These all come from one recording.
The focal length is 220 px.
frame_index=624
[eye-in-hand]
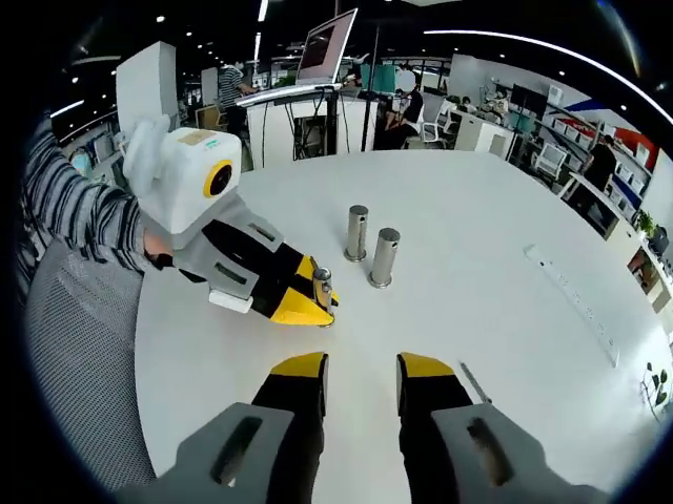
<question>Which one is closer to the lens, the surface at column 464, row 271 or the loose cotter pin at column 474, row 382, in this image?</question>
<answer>the loose cotter pin at column 474, row 382</answer>
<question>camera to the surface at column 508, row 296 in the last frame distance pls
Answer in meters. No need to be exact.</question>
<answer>0.23 m</answer>
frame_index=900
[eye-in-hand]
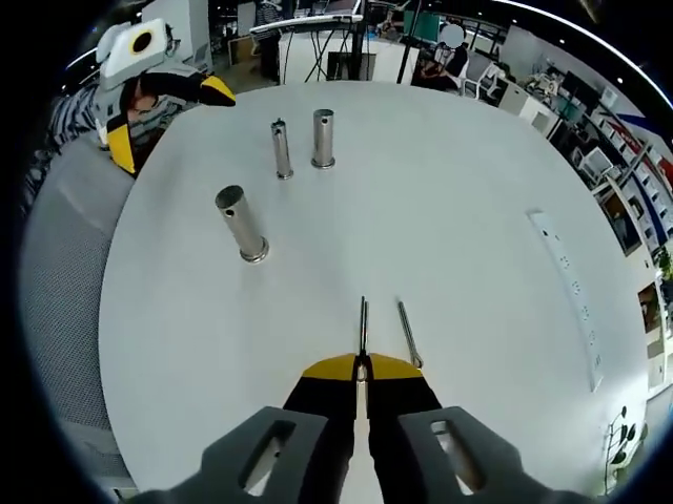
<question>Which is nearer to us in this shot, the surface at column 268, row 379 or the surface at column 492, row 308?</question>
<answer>the surface at column 268, row 379</answer>
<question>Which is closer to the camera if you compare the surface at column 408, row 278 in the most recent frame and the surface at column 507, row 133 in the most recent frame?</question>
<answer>the surface at column 408, row 278 in the most recent frame</answer>
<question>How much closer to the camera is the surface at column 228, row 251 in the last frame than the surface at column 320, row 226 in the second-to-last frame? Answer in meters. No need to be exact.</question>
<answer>0.13 m</answer>
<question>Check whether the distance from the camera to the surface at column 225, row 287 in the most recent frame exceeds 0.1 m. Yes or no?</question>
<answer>yes</answer>
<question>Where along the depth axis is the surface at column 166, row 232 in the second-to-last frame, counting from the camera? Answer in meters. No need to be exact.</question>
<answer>0.10 m</answer>
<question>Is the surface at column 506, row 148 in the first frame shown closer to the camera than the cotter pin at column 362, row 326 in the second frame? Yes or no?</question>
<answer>no</answer>
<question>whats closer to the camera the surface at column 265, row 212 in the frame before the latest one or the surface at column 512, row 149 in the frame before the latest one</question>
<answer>the surface at column 265, row 212 in the frame before the latest one</answer>
